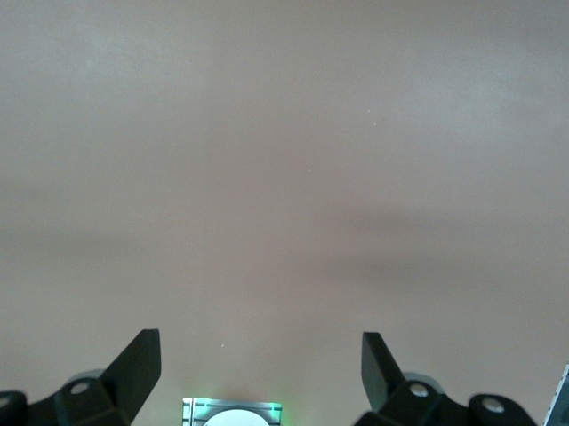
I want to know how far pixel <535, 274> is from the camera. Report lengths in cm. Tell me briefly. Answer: From the viewpoint of this photo, pixel <535, 274> is 63.8 centimetres away.
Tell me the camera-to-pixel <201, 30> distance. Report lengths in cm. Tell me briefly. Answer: Measured from the camera, pixel <201, 30> is 49.8 centimetres away.
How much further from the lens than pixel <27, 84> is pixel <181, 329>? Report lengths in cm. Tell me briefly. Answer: Depth-wise, pixel <181, 329> exceeds pixel <27, 84> by 12.4 centimetres.
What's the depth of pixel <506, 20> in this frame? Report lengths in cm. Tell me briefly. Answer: Along the camera's viewing axis, pixel <506, 20> is 51.7 centimetres out.
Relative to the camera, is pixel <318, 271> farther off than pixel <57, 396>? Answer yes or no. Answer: yes
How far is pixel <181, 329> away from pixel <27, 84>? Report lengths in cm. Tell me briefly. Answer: The distance of pixel <181, 329> from pixel <27, 84> is about 46.4 centimetres.
